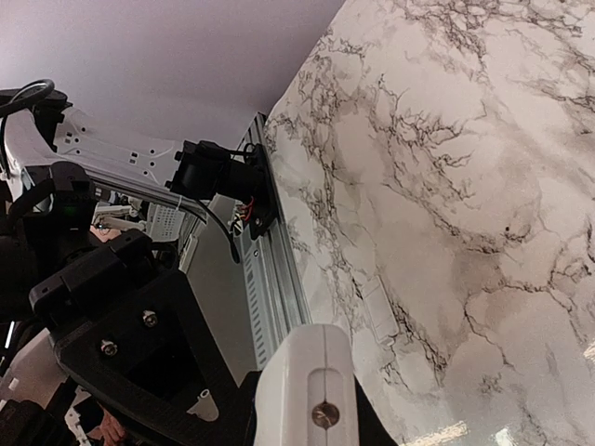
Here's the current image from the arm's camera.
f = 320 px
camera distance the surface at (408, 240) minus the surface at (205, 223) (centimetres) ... -53
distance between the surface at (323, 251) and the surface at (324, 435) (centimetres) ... 29
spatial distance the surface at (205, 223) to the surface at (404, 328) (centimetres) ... 63
